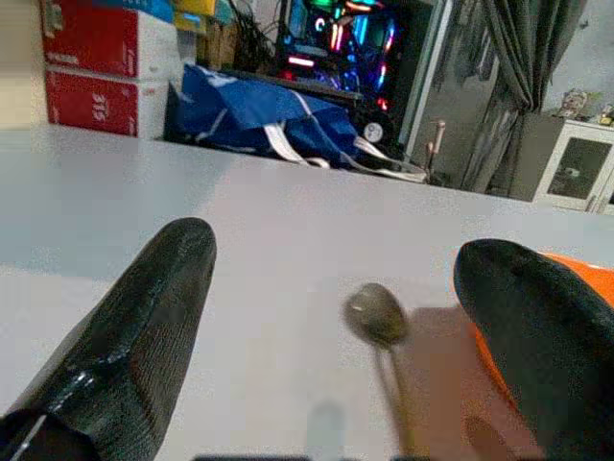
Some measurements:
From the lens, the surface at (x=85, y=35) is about 601 mm away.
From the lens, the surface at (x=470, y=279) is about 96 mm away.
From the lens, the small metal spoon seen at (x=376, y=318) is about 274 mm away.
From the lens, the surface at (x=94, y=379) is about 54 mm away.
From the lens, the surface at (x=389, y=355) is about 247 mm away.
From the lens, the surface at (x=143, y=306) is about 64 mm away.
